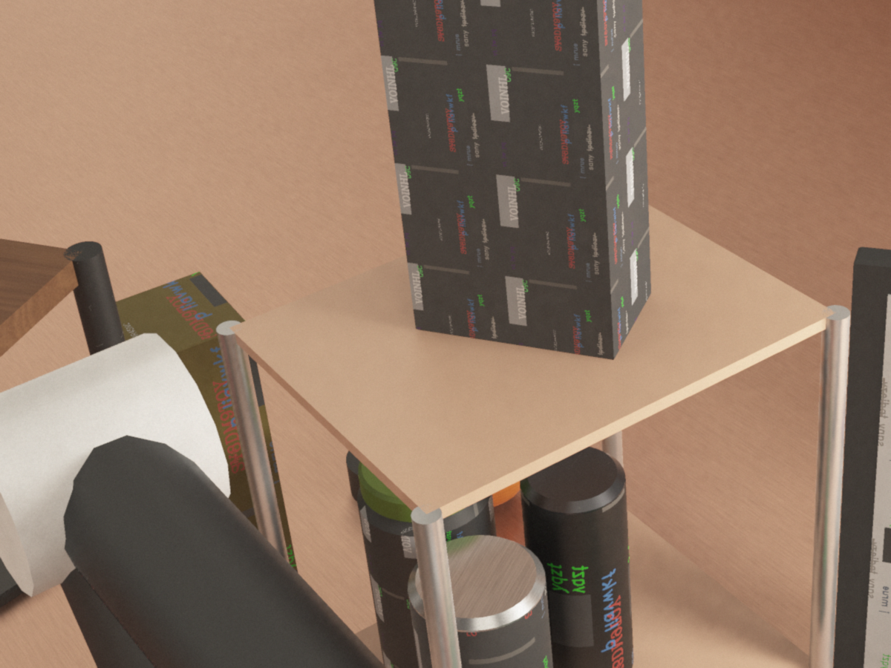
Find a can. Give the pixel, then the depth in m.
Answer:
(583, 557), 0.806 m

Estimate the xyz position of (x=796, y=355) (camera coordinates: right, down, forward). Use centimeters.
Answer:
(24.1, 1.5, 111.4)

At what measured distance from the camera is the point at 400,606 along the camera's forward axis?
831 millimetres

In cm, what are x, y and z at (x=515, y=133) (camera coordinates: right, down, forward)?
(2.9, -8.4, 68.1)

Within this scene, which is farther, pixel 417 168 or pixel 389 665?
pixel 389 665

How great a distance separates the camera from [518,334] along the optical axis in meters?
0.74

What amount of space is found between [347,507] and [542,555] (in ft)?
0.78

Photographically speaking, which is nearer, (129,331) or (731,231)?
(129,331)

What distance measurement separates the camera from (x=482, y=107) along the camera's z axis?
2.233ft

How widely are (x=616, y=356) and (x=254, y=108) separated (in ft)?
2.85

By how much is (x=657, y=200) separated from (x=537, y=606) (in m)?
0.61

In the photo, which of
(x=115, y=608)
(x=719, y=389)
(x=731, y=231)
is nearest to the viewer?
(x=115, y=608)

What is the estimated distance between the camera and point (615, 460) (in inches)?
32.20

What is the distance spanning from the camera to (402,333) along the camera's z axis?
2.501ft

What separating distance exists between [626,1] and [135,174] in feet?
2.78

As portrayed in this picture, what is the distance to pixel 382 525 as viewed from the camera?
2.646ft

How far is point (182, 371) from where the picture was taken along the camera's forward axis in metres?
0.53

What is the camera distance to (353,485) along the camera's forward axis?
1023 mm
